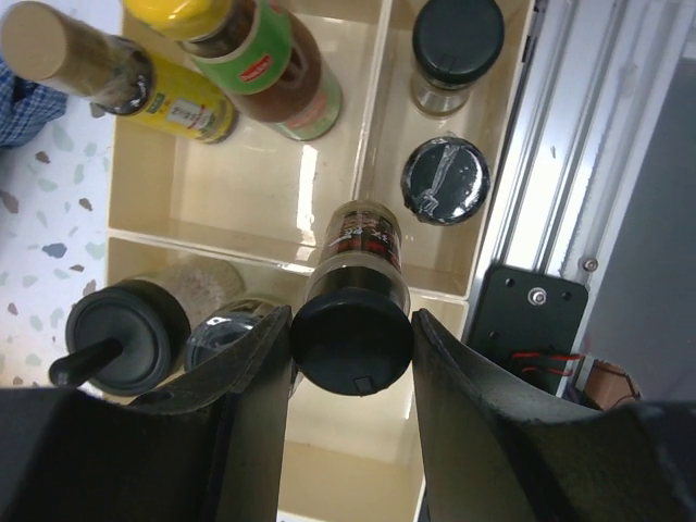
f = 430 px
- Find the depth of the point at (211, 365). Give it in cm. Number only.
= 9.4
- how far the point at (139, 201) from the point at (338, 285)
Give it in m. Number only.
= 0.206
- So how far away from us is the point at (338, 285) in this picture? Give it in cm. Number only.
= 14.0
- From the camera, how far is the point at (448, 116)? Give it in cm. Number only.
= 29.0
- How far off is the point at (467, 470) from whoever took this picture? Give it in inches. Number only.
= 3.0
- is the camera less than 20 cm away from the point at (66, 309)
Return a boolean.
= False
